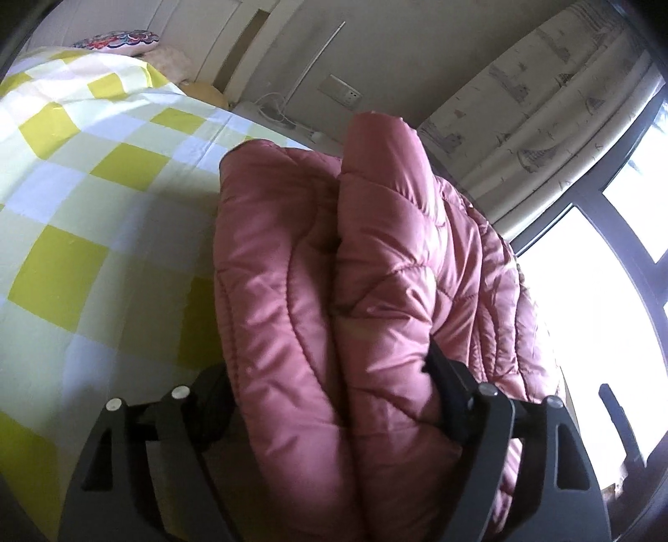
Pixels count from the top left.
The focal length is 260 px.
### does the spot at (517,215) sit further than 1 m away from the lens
No

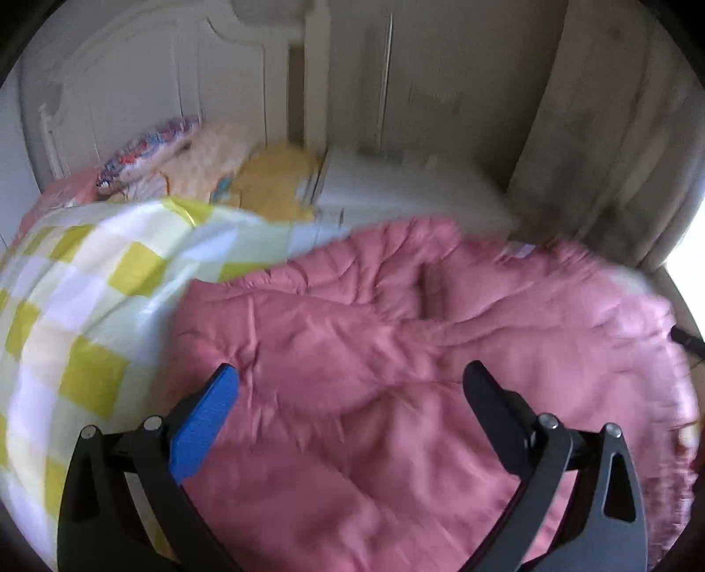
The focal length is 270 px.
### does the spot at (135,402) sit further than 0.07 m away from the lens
Yes

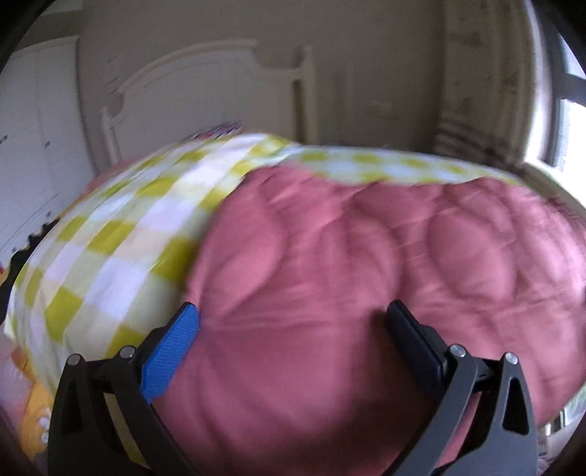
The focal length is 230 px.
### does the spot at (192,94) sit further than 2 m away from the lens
No

